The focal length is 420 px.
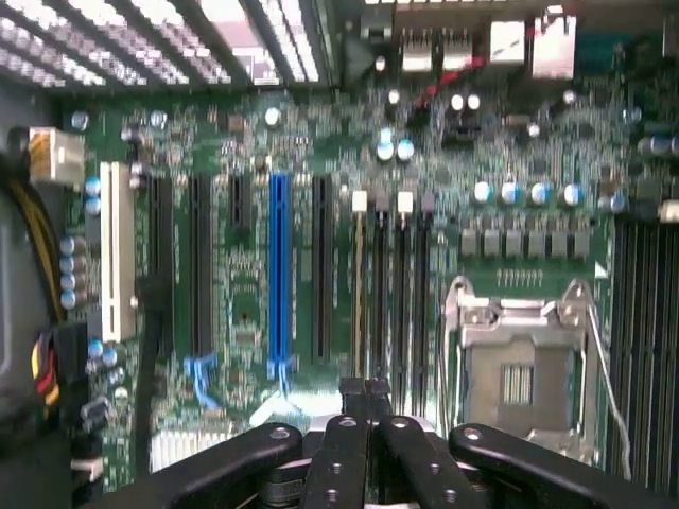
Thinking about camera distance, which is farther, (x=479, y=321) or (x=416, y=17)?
(x=479, y=321)

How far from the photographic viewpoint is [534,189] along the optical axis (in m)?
0.192

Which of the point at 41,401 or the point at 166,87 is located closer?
the point at 41,401

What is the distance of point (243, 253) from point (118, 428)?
0.381 feet

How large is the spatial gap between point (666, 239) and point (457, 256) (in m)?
0.097

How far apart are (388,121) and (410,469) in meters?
0.163

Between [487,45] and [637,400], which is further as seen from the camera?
[637,400]

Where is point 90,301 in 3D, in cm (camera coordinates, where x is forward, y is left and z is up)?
(21.7, 13.0, -2.2)

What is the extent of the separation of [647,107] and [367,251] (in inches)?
5.89

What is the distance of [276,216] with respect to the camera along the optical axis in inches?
7.86

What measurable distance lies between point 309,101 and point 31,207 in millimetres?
142

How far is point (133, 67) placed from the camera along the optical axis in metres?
0.180

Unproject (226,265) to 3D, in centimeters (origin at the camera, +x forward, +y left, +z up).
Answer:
(21.2, 5.7, -0.3)

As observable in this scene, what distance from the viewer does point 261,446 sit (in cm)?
9.2

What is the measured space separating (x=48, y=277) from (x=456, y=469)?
21.5cm

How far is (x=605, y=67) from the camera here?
0.195 m

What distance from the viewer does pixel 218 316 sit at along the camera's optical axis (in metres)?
0.213

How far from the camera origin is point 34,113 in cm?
20.5

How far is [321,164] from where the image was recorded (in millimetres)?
207

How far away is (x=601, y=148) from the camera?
0.198 m

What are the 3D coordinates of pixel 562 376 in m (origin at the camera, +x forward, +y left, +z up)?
(0.200, -0.108, -0.057)
